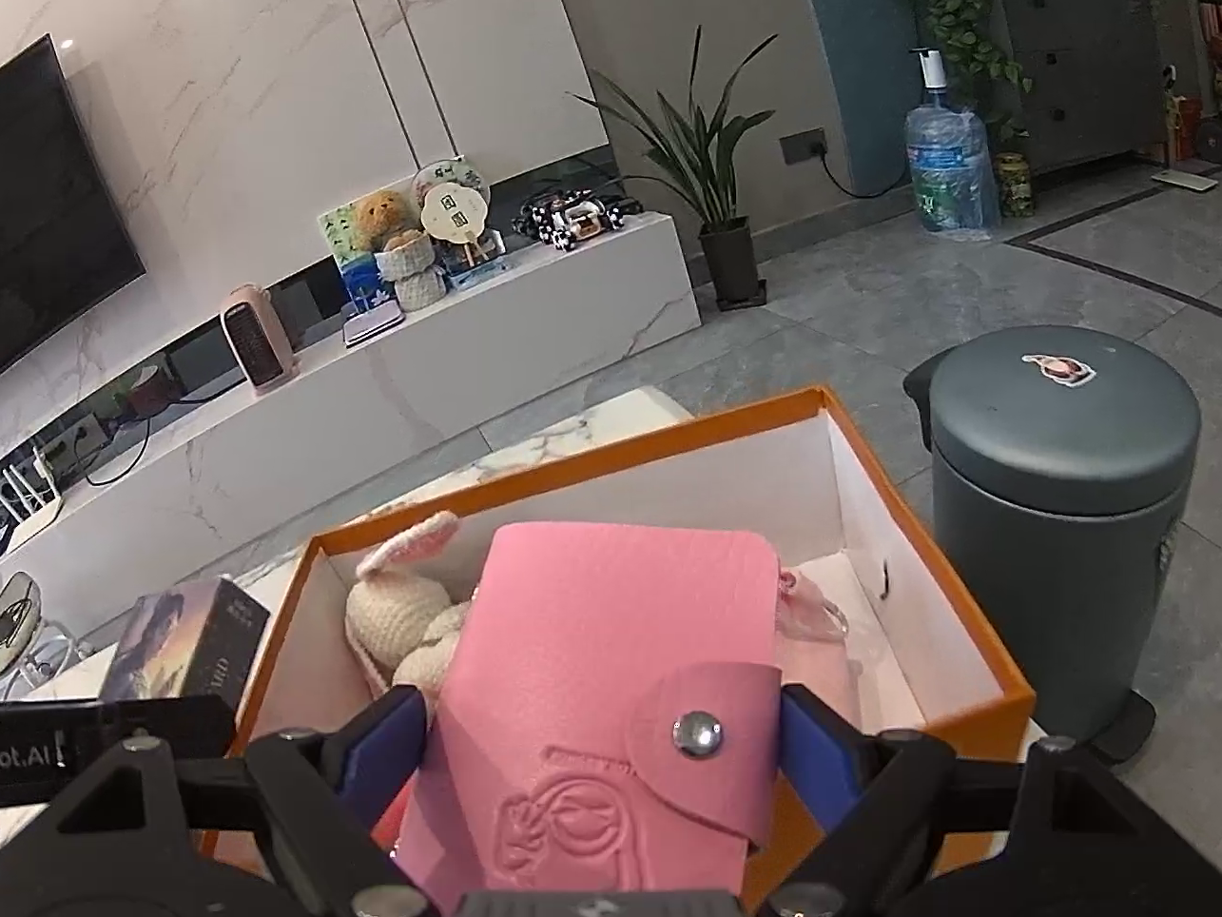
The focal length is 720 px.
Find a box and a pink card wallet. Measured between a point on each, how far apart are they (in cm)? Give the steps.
Box: pixel (193, 636), depth ≈ 19.1 cm
Pink card wallet: pixel (557, 774), depth ≈ 11.6 cm
Offset in the image plane ≈ 11.8 cm
Depth offset = 19.1 − 11.6 = 7.5 cm
Total distance = √(offset in the image plane² + depth offset²) = √(11.8² + 7.5²) = 14.0 cm
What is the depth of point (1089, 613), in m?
0.483
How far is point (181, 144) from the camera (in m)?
1.308
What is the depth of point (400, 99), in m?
1.465
